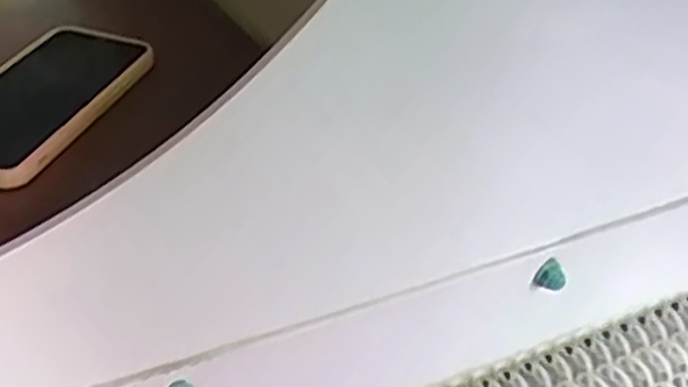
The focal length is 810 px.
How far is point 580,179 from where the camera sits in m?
1.114

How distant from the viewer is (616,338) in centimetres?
76.4

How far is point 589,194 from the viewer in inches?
44.82

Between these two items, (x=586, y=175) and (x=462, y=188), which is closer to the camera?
(x=586, y=175)

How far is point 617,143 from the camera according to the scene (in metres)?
0.971

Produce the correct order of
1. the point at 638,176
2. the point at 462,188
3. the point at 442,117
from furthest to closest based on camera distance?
the point at 462,188, the point at 442,117, the point at 638,176

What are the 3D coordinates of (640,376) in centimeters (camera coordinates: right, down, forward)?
(26.1, 16.2, 72.2)

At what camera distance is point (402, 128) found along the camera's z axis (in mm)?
1348

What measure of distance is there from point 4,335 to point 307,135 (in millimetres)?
1161

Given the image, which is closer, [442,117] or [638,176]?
[638,176]

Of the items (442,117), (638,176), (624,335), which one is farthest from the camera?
(442,117)

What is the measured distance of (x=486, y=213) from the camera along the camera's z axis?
1382mm

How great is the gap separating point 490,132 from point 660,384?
0.542 m

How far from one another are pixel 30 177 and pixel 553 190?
0.890m

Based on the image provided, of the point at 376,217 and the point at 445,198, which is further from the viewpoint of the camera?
the point at 376,217

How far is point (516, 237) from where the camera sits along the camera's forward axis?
53.80 inches

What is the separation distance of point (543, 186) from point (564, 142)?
6.41 inches

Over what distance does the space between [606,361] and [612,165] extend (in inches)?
14.45

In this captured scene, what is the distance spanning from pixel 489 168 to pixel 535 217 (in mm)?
108

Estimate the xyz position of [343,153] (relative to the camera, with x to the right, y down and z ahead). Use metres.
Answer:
(-0.002, -0.075, 1.519)

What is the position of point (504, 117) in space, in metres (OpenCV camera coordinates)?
(0.220, -0.104, 1.129)

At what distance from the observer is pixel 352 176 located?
1.550 meters

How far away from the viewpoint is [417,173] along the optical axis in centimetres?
142.1
